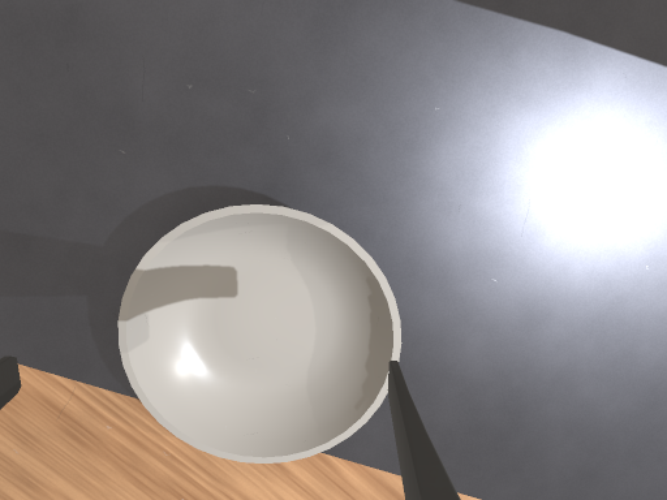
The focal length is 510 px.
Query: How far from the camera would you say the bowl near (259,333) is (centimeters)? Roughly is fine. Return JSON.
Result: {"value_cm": 21}
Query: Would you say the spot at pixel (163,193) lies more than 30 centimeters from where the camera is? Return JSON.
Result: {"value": false}
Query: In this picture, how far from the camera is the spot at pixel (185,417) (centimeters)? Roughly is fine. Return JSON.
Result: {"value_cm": 21}
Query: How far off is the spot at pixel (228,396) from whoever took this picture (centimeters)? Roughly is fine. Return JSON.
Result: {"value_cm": 22}
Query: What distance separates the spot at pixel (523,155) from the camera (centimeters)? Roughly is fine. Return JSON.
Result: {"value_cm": 20}
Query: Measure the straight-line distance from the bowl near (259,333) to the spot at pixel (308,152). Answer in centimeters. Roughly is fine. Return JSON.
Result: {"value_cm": 8}
